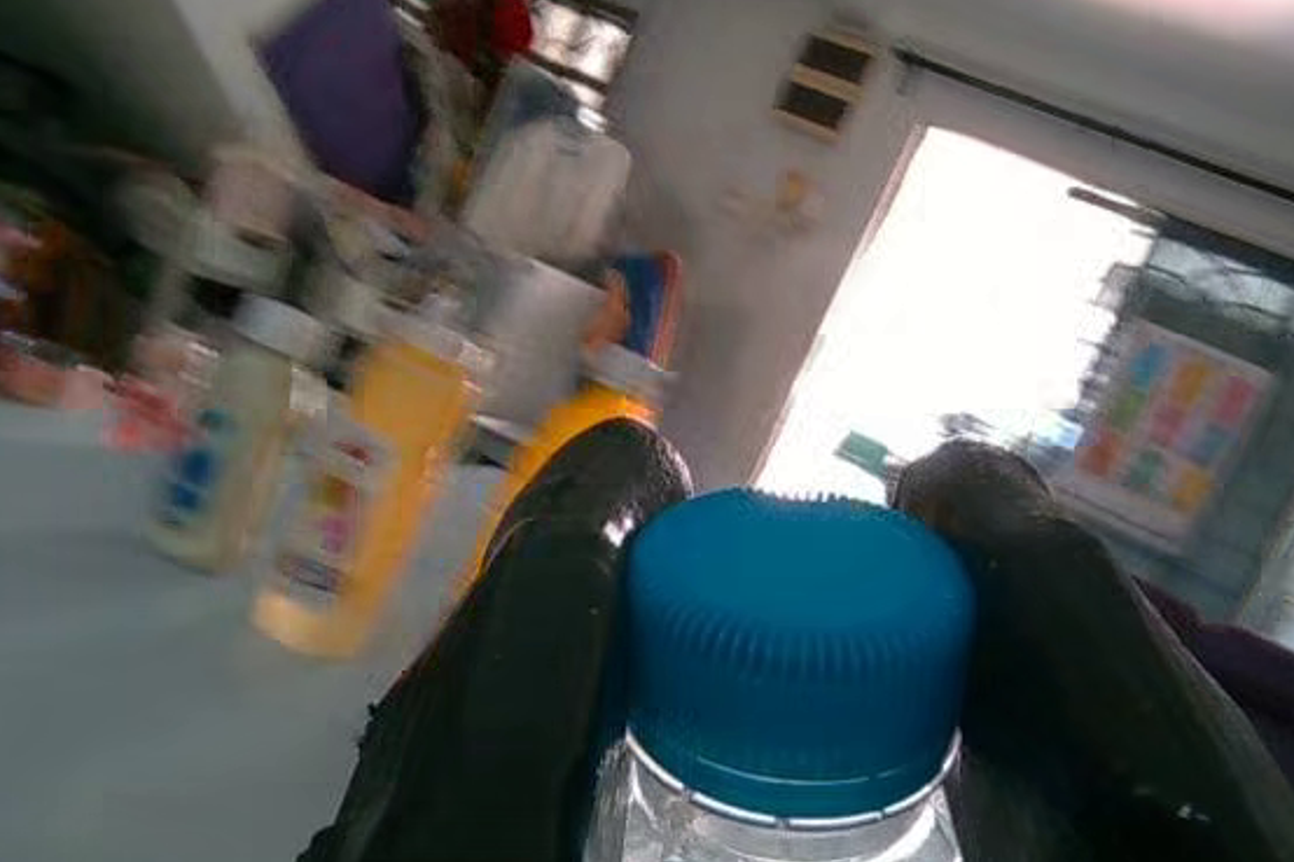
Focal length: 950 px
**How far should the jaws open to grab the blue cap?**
25 mm

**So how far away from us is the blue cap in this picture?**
68 mm

